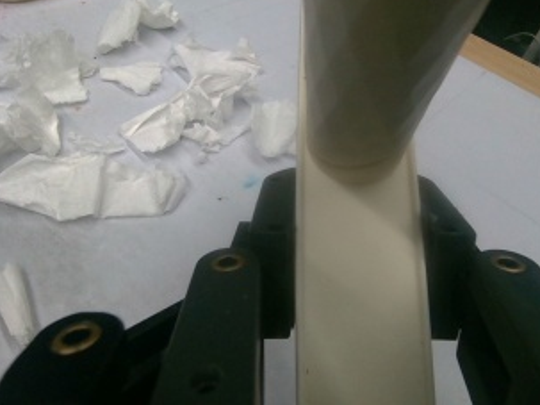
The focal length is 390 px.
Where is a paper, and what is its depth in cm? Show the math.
Position in the image: (139, 77)
Edges: (102, 79), (161, 79)
Size in pixels = 161 − 102 = 59 px
Real size ≈ 4.3 cm
Distance = focal length × real size / size in pixels = 390 × 4.3 / 59 = 28.4 cm
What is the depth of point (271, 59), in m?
0.343
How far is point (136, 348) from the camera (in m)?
0.064
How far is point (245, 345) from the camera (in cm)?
5.4
